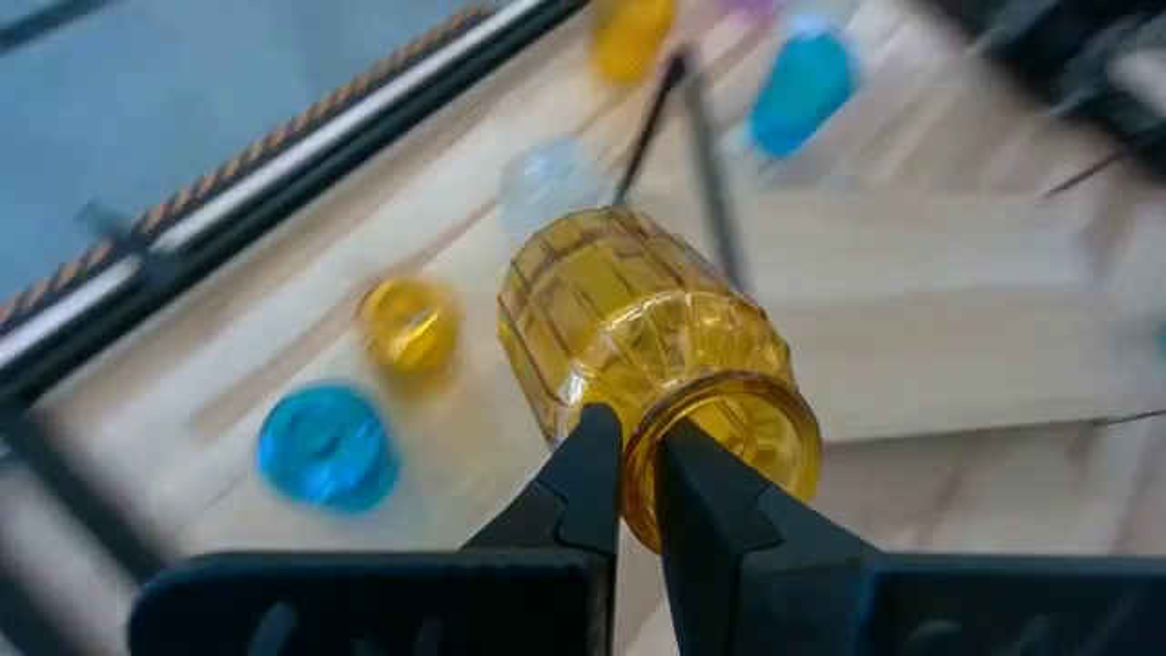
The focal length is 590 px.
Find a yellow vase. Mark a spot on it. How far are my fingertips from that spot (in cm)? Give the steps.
Where the fingertips would meet: pixel (641, 436), depth ~ 11.0 cm
Yellow vase: pixel (633, 334), depth ~ 11.3 cm
Forward = object depth - fingertip depth = 11.3 - 11.0 = 0.3 cm
Right of the fingertips ~ -0.1 cm
Down from the fingertips ~ -1.9 cm
Total distance = sqrt(forward**2 + right**2 + down**2) = sqrt(0.3**2 + (-0.1)**2 + (-1.9)**2) = 1.9 cm
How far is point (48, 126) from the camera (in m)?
1.290
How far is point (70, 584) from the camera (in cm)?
32.7
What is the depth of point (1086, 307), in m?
0.485
